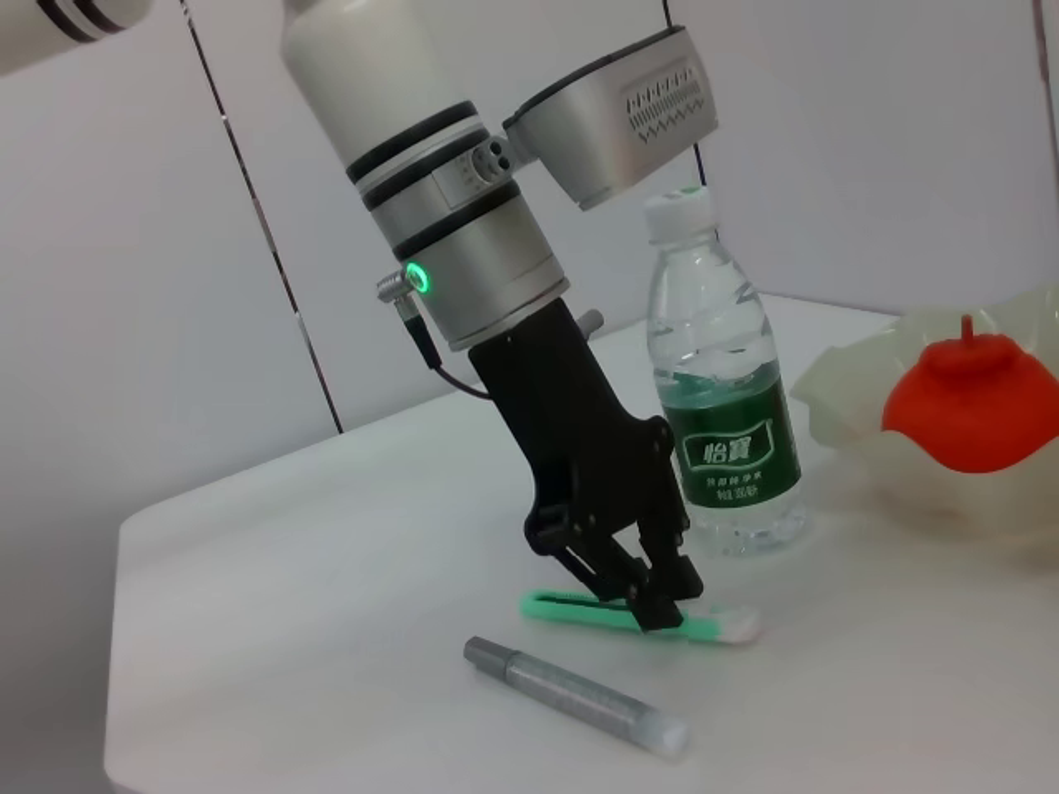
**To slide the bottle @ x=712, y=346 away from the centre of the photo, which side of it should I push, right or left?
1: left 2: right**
1

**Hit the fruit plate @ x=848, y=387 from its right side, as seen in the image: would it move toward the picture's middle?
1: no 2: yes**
2

